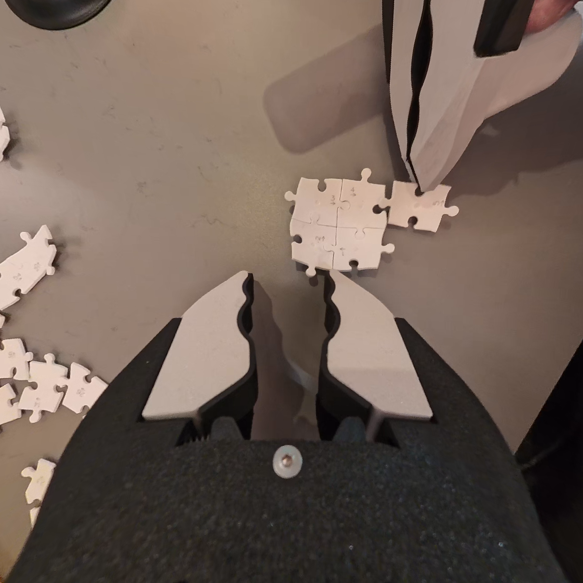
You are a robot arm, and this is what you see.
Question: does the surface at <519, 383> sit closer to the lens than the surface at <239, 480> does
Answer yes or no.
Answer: no

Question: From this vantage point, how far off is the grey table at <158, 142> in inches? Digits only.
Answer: 6.3

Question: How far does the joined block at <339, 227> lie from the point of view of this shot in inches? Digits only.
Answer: 5.7

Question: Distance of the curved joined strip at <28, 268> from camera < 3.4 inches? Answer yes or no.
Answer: no

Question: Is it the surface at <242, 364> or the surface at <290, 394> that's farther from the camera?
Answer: surface at <290, 394>

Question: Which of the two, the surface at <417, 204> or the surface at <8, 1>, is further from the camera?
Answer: surface at <8, 1>

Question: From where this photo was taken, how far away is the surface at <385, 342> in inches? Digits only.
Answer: 3.2

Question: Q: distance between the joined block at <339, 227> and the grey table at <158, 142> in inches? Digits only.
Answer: 5.2

